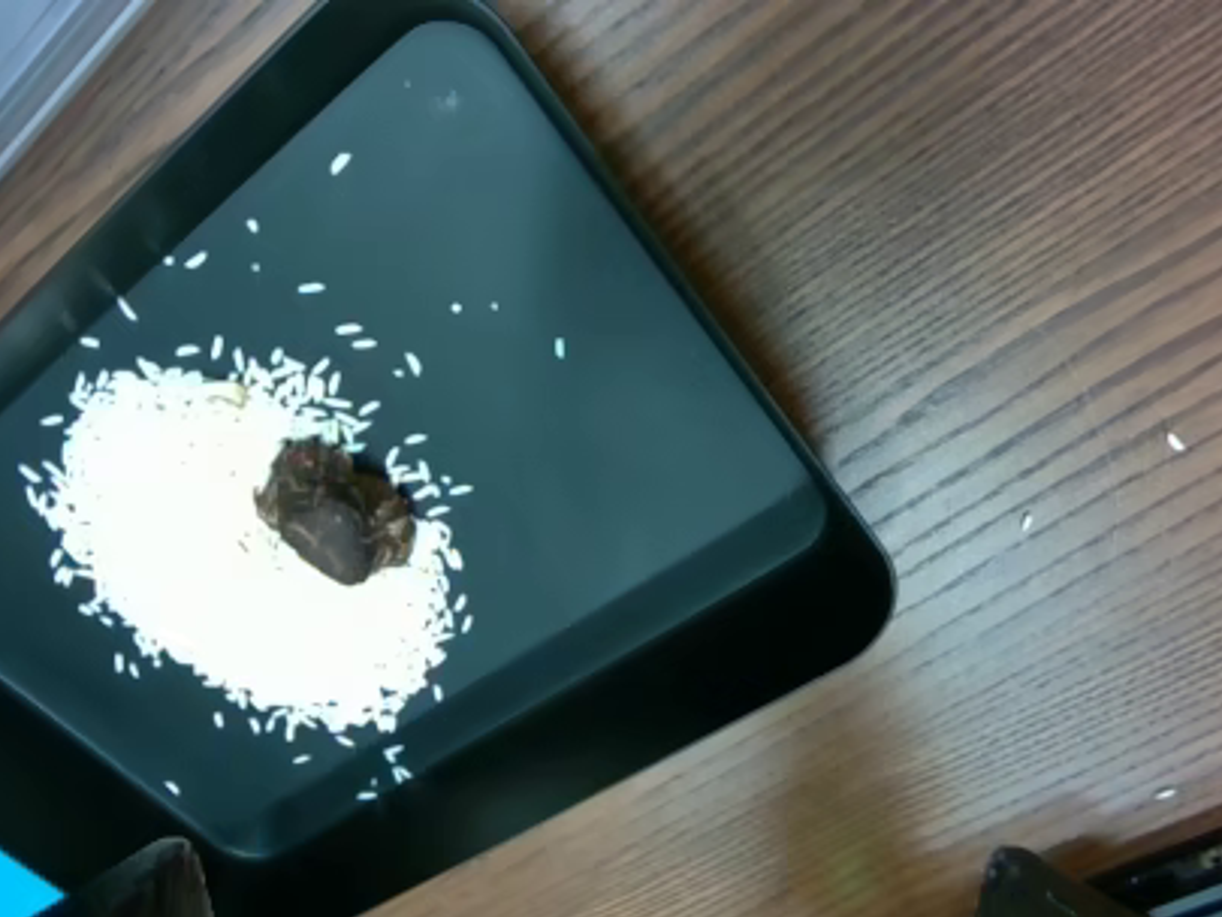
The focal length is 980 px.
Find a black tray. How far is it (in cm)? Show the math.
Pixel: (677, 583)
Endpoints: (52, 273), (579, 800)
Span in pixels = sqrt((579 - 52)^2 + (800 - 273)^2) = 745 px
Actual span ≈ 20.0 cm
Depth = focal length * actual span / span in pixels = 980 * 20.0 / 745 = 26.3 cm
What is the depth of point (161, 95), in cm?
22.5
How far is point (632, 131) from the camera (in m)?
0.225
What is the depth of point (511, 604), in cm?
29.2
